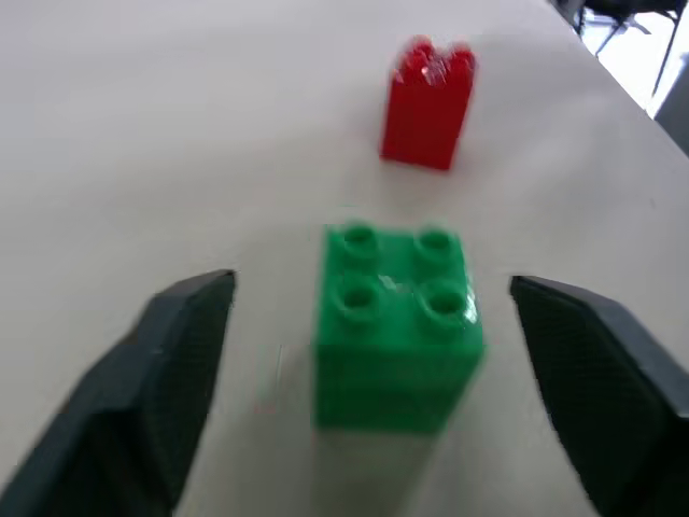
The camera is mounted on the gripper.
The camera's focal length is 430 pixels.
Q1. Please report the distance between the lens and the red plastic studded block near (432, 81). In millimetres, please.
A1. approx. 160 mm

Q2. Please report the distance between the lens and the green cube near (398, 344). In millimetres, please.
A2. approx. 84 mm

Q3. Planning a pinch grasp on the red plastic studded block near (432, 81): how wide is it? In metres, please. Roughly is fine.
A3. approx. 0.03 m

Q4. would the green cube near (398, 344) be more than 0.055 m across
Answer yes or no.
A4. no

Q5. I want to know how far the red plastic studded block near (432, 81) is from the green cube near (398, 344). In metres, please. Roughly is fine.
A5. approx. 0.12 m

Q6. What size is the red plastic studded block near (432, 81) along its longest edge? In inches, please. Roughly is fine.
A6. approx. 2 in

